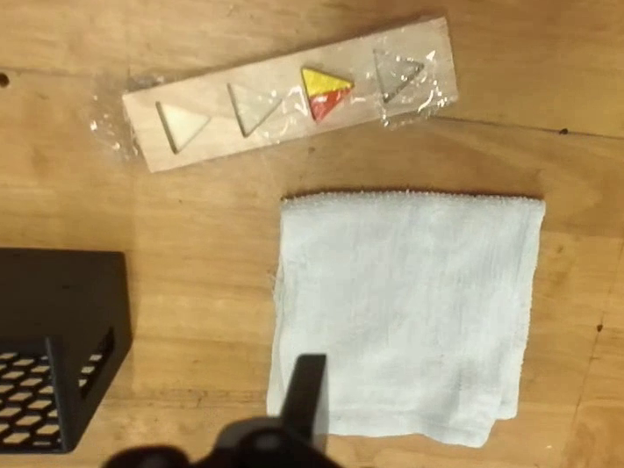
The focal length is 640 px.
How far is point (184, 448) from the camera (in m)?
0.54
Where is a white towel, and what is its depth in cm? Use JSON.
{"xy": [407, 264], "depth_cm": 48.2}
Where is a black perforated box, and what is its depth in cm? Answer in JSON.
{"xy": [2, 319], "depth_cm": 36.3}
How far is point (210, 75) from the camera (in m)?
0.41
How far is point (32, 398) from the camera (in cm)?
42.1
